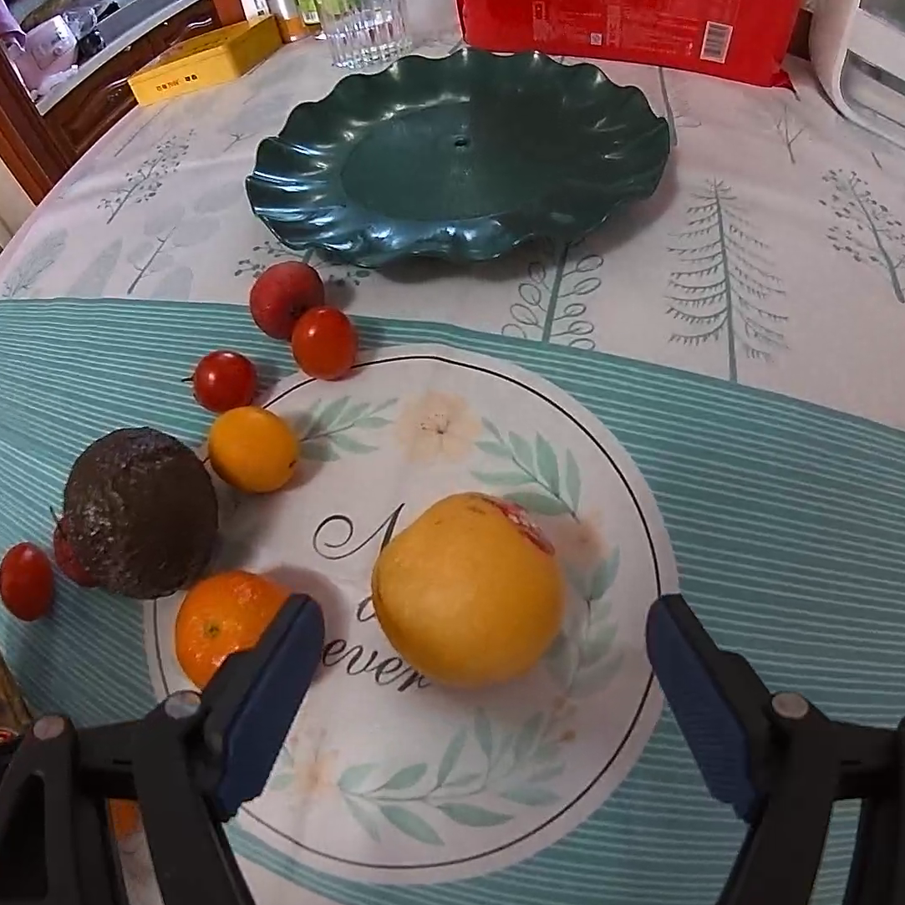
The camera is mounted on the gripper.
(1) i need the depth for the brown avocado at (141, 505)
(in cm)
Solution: 13.5 centimetres
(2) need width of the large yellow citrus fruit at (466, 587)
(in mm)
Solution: 49 millimetres
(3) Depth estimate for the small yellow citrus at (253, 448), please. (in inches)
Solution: 6.6 inches
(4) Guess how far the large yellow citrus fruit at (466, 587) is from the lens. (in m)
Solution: 0.122 metres
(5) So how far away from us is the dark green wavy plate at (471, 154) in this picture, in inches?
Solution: 10.0 inches
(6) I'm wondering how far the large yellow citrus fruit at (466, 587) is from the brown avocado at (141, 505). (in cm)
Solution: 10.6 centimetres
